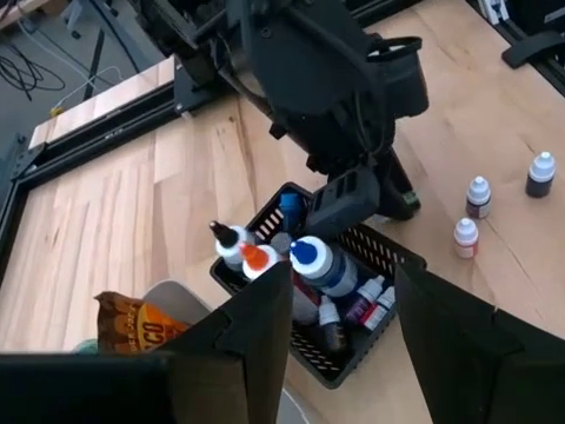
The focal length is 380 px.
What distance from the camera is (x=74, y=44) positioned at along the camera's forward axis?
3.33m

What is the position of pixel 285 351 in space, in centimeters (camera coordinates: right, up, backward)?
(0.1, -3.4, -9.1)

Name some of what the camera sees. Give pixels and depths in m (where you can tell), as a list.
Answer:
- blue-capped bottle (314, 259): 0.250 m
- black mesh basket (337, 352)

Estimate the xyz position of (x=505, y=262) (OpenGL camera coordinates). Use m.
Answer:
(0.181, -0.041, -0.295)

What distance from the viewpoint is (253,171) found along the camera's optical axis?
1.544ft

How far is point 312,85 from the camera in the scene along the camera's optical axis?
0.657 ft

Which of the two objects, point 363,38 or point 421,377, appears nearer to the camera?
point 421,377

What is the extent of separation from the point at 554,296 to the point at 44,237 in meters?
0.63

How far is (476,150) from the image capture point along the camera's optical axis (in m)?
0.36

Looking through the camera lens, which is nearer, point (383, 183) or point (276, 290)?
point (276, 290)

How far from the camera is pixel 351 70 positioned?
205mm

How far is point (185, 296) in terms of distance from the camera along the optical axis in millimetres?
333

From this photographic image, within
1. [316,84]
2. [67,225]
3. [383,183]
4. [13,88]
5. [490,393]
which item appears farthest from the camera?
[13,88]

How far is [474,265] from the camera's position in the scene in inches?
11.97

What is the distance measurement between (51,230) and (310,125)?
47.3cm

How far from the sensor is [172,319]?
12.82 inches

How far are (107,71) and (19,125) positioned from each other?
2.561ft
